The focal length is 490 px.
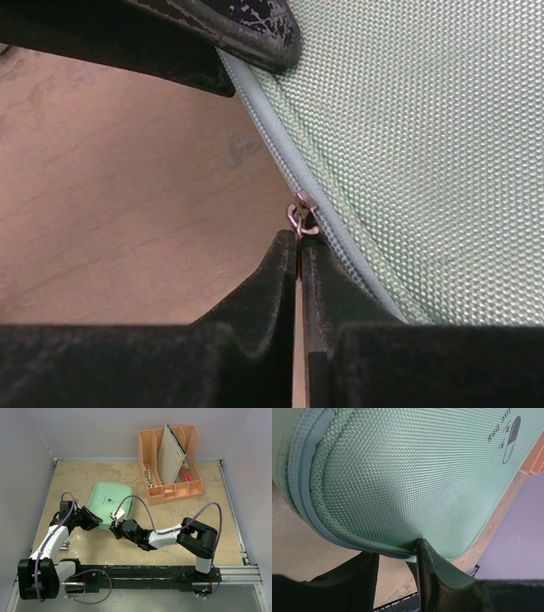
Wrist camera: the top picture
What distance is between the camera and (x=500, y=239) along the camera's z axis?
0.112 m

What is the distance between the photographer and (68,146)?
0.870 feet

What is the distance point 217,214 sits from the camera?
23.3cm

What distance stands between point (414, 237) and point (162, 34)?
0.102 meters

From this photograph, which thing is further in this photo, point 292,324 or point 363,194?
point 363,194

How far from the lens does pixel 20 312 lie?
243mm

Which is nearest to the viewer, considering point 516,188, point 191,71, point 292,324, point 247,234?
point 292,324

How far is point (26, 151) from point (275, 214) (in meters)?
0.145

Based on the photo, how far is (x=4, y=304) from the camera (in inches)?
9.70

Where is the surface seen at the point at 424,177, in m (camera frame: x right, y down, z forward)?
(0.038, -0.006, 0.118)

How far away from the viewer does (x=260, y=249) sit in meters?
0.223

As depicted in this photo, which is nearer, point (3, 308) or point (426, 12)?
point (426, 12)

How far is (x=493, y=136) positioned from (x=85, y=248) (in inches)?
7.77

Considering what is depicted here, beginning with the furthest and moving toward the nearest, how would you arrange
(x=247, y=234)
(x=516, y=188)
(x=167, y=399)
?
(x=247, y=234)
(x=516, y=188)
(x=167, y=399)

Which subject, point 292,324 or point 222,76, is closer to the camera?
point 292,324

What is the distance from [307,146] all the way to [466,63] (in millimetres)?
47

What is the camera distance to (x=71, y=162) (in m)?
0.262

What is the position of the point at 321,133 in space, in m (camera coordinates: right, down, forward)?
(0.013, -0.019, 0.128)

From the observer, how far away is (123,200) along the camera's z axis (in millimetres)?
248

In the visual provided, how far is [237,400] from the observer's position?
0.141 feet

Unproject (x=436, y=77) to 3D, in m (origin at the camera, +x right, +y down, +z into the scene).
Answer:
(0.043, -0.033, 0.124)

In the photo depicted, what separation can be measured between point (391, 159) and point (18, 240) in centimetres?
20.9

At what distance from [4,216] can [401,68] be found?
22.3 centimetres
